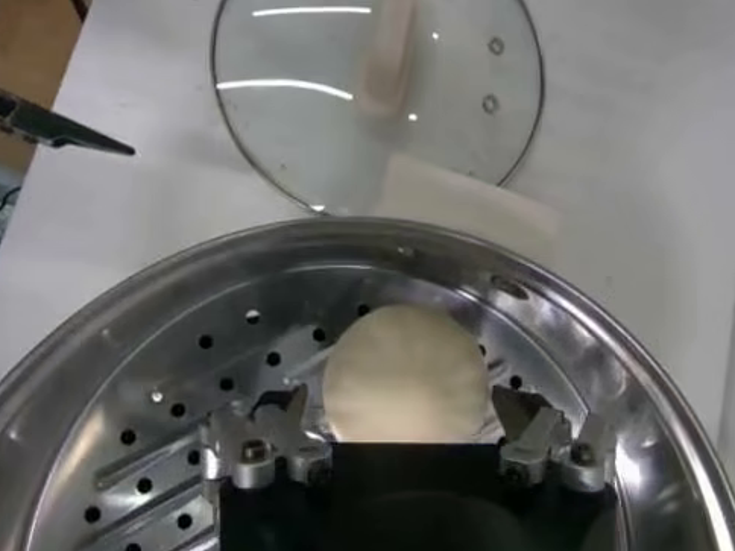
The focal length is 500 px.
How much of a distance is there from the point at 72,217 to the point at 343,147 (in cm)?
21.9

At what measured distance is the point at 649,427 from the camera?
224mm

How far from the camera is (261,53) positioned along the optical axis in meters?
0.417

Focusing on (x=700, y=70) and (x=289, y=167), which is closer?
(x=289, y=167)

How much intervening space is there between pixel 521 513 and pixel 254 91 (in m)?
0.377

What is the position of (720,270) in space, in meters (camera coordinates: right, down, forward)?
(0.313, -0.004, 0.431)

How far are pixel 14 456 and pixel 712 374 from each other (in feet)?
1.624

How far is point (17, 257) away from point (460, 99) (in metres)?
0.375

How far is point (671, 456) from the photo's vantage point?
0.222m

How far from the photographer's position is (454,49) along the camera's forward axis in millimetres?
433

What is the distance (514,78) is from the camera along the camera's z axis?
43.3 centimetres

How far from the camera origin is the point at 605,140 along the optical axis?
17.19 inches

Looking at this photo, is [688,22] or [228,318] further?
[688,22]

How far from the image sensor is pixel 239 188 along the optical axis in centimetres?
40.0

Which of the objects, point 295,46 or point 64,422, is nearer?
point 64,422

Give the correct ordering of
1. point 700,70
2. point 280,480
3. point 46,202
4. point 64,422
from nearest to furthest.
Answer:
1. point 280,480
2. point 64,422
3. point 46,202
4. point 700,70

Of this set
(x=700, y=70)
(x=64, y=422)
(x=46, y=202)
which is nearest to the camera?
(x=64, y=422)

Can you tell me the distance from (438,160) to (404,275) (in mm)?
190

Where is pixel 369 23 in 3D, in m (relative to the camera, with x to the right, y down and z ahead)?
(0.002, -0.217, 0.427)

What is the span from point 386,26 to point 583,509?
14.54 inches

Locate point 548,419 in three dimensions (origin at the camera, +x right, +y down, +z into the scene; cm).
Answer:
(6.2, 4.9, 16.8)

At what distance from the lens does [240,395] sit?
0.262 m

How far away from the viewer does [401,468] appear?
0.149m
